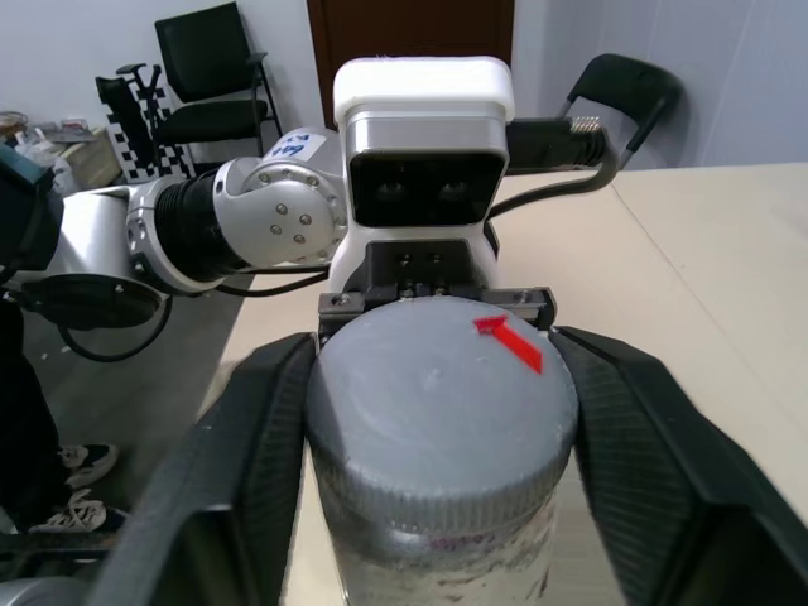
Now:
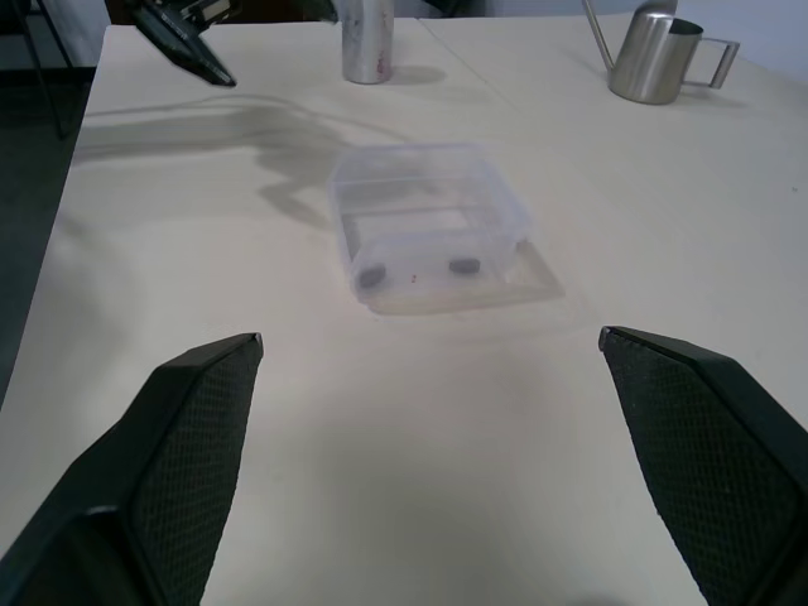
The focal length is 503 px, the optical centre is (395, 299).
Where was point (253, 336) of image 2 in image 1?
on the gripper
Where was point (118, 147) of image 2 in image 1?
hidden
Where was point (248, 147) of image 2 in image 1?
hidden
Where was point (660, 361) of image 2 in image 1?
on the gripper
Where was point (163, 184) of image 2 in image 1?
hidden
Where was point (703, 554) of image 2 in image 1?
on the gripper
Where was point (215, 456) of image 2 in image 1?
on the gripper
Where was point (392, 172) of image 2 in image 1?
hidden
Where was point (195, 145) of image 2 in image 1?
hidden
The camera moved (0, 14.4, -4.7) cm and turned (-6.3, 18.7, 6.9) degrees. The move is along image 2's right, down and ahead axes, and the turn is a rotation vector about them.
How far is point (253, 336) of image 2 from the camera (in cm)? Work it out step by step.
Match in image 1: it moves with the camera, so can't triangulate
Depth ~ 10.0 cm
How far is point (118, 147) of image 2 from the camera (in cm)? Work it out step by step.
Match in image 1: hidden, so can't triangulate
Depth ~ 39.7 cm
